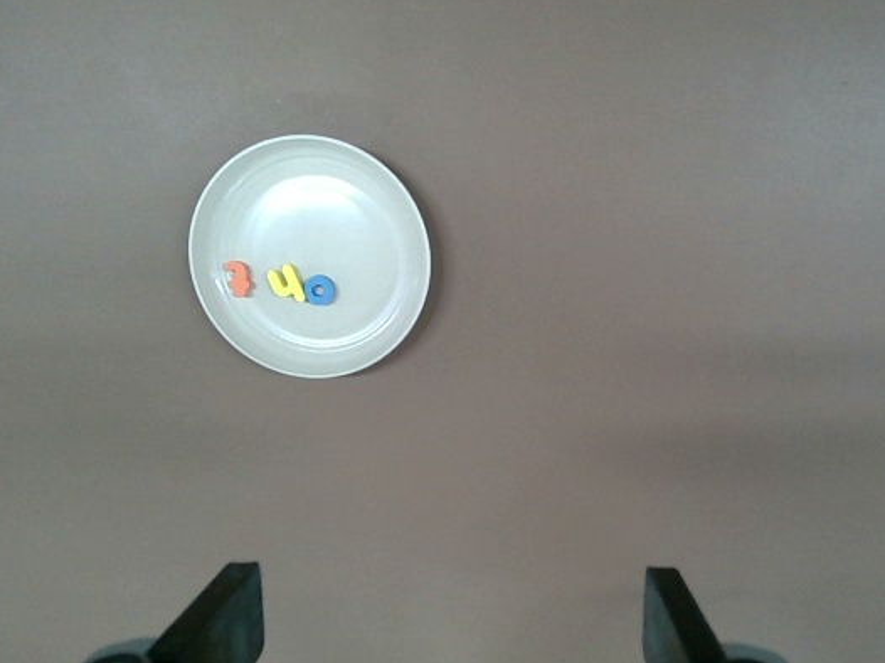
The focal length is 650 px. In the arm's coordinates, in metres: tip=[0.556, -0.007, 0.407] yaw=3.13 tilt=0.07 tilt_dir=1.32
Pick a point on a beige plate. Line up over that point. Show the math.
Beige plate: pixel (330, 190)
Spot straight below the gripper: (493, 324)
Gap right in the image: about -0.133 m
Gap up in the image: about 0.114 m
Image right, in the arm's axes = (cos(yaw), sin(yaw)) = (cos(3.13), sin(3.13)) = (-1.000, 0.012)
Image up, in the arm's axes = (-sin(yaw), cos(yaw)) = (-0.012, -1.000)
Move = gap right * image right + gap up * image up = -0.133 * (-1.000, 0.012) + 0.114 * (-0.012, -1.000) = (0.132, -0.116) m
New position = tip + move = (0.556, -0.007) + (0.132, -0.116) = (0.688, -0.123) m
Distance to move = sqrt(0.132^2 + (-0.116)^2) = 0.176 m
Already lined up (within 0.02 m)? 0.176 >= 0.02, so no
